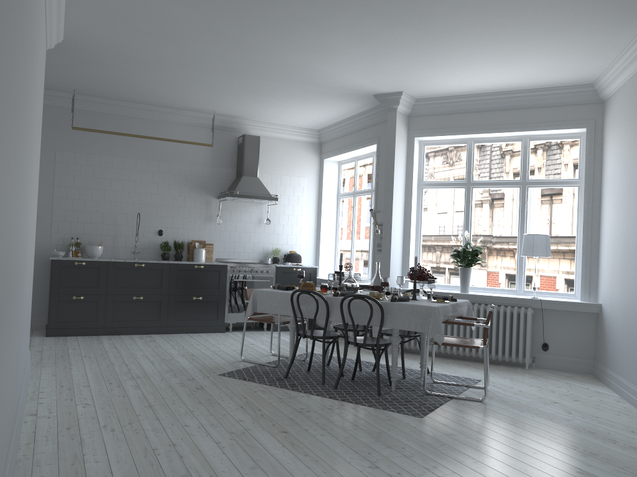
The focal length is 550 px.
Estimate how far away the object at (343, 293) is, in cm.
548.7
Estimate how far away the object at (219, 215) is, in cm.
870.5
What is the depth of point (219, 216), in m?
8.722
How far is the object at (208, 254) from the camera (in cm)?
861.8
